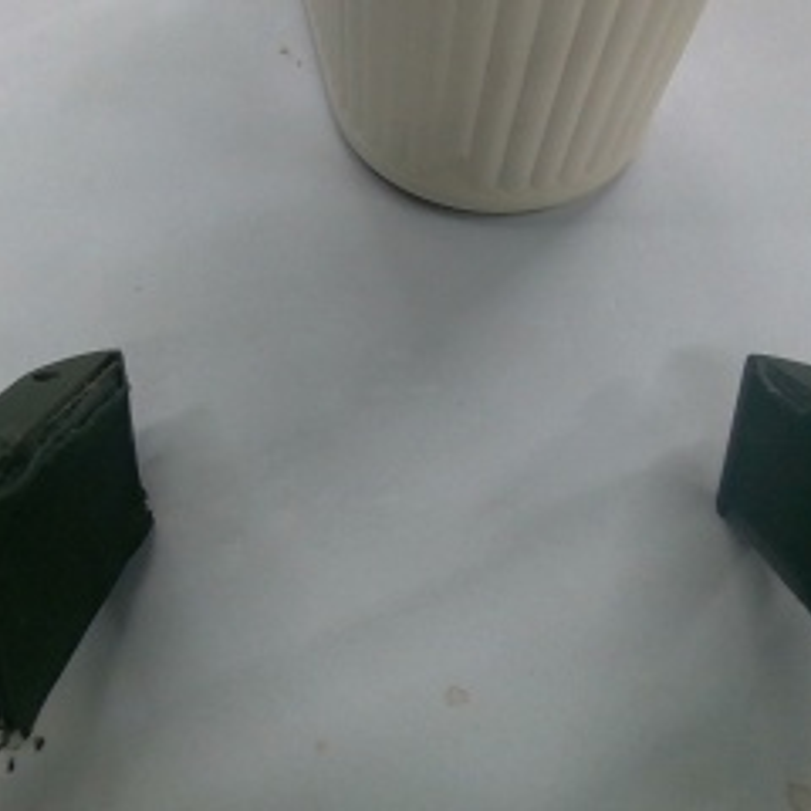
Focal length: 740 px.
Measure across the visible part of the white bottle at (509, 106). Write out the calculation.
Real size ≈ 5.1 cm
Edge pixels: (332, 106), (653, 106)
Apparent size = 653 - 332 = 321 px
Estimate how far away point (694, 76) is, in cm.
13.7
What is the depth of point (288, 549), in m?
0.101
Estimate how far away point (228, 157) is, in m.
0.127
